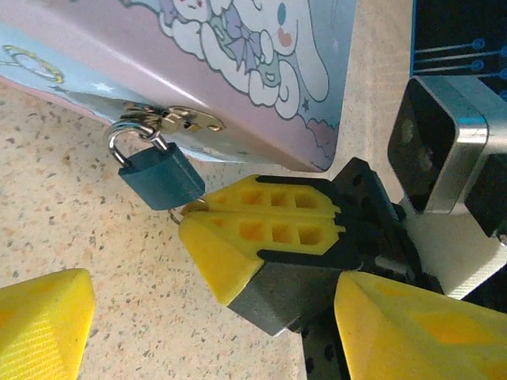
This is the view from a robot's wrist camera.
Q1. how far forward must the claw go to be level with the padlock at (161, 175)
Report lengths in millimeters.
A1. 44 mm

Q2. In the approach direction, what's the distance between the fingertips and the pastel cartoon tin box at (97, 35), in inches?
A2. 0.4 in

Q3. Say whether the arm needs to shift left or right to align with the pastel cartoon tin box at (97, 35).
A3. Left

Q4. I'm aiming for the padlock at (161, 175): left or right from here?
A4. Left

